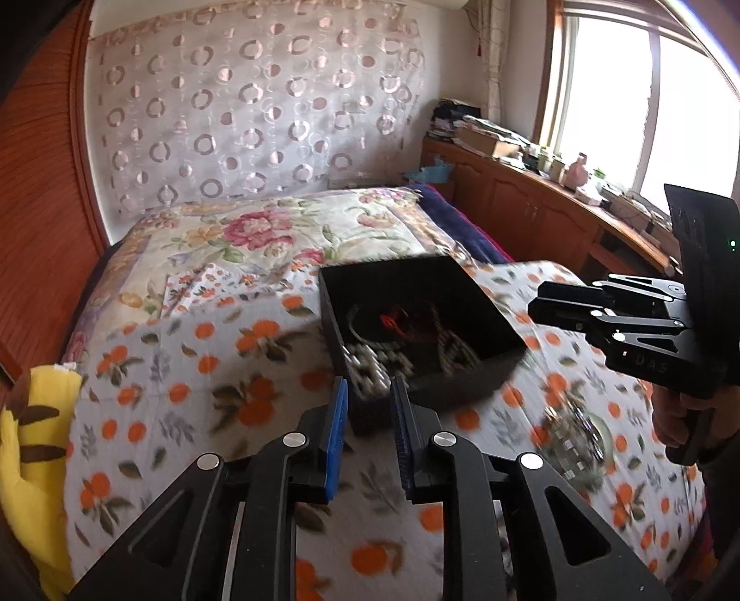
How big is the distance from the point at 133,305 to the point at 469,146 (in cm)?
194.8

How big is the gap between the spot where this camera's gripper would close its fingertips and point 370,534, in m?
0.10

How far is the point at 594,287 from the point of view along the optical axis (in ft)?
0.52

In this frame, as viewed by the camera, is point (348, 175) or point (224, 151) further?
point (348, 175)

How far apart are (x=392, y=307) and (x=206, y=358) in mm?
177

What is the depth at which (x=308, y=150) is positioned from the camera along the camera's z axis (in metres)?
1.69

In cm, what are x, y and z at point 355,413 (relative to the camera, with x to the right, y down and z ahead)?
(-0.8, 5.9, 16.3)

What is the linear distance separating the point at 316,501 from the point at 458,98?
251.6 centimetres

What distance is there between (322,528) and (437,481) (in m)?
0.12

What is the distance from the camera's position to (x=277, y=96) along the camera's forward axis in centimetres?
135.0

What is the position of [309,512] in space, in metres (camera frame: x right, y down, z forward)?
(-0.037, 0.121, 0.142)

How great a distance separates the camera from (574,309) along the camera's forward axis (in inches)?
5.73

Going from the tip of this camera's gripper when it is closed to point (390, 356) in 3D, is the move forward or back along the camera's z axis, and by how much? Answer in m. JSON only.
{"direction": "forward", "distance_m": 0.100}

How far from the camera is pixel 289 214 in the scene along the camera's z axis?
41.43 inches

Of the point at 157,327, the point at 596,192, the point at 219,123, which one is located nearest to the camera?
the point at 157,327

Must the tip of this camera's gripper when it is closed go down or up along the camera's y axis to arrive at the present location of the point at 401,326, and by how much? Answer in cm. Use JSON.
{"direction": "up", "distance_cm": 2.4}

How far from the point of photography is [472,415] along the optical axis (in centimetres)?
20.1

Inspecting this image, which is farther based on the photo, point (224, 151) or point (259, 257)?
point (224, 151)

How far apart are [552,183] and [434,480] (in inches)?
67.22

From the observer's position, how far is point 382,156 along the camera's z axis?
1864 mm

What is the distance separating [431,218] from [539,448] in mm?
1117

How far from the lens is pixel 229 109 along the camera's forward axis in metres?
1.28

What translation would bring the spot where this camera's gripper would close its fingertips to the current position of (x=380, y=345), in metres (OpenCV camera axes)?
(0.009, -0.009, 0.104)

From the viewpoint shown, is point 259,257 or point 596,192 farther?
point 596,192

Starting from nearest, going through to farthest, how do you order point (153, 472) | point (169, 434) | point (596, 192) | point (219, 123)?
point (153, 472)
point (169, 434)
point (596, 192)
point (219, 123)

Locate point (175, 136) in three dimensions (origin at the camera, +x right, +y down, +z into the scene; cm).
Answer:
(-123.9, -113.8, 122.5)

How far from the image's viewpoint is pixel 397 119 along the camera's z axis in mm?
1712
